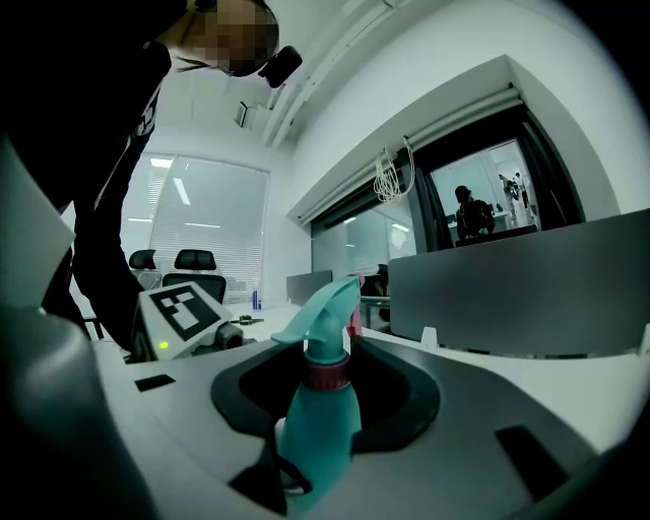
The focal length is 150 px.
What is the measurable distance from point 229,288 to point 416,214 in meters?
1.733

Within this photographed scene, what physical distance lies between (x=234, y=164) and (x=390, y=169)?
5.796ft

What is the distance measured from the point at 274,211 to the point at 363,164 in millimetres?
1181

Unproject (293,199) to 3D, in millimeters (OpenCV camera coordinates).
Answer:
(-375, -699, 1640)

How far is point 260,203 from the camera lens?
1.675 meters

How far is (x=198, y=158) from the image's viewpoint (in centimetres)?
129.2

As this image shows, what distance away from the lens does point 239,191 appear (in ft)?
5.087

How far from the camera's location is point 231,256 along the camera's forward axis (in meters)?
1.470

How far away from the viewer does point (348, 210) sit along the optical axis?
1.590 meters

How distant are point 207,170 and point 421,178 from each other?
209.1 cm

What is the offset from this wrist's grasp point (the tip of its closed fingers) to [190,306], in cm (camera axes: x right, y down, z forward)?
(-11.8, -1.2, 0.5)

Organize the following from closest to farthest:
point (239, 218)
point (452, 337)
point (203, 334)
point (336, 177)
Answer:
point (203, 334)
point (452, 337)
point (336, 177)
point (239, 218)

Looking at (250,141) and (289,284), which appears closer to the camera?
(289,284)

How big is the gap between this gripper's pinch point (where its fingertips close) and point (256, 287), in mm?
1038

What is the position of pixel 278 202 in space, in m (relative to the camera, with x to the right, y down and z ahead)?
(-0.585, -0.727, 1.779)

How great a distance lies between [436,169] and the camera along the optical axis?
2.670ft

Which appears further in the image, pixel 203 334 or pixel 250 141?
pixel 250 141

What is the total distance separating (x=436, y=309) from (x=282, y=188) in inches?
79.00

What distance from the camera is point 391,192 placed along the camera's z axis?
795 millimetres

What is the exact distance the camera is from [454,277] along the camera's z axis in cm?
29.6

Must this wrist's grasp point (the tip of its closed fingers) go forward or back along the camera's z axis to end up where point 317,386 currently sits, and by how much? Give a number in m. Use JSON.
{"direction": "back", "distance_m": 0.027}

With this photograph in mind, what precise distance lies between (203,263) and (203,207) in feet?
2.287

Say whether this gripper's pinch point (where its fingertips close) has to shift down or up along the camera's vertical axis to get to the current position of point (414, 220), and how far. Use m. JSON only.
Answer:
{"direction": "up", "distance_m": 0.273}

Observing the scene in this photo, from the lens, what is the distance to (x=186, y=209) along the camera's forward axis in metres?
1.235

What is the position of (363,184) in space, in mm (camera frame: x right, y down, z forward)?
(275, -579, 1063)

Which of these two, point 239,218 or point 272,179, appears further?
point 272,179

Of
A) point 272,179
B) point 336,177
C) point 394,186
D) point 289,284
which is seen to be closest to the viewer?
point 394,186
